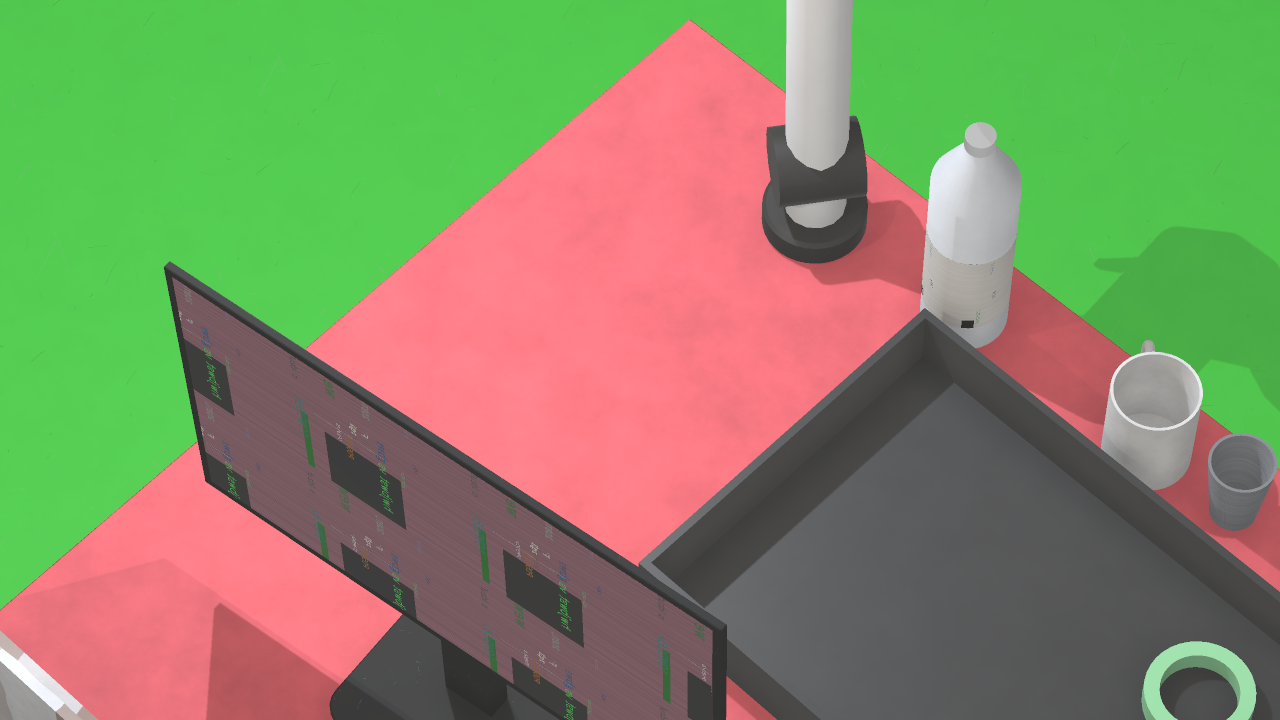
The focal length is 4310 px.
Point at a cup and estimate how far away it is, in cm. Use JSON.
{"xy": [1239, 479], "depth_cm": 419.3}
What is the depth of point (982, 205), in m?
4.096
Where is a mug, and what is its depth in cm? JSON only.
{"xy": [1153, 416], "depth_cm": 425.3}
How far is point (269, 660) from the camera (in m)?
4.127
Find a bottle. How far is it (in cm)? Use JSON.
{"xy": [972, 237], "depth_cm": 412.9}
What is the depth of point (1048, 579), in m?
4.159
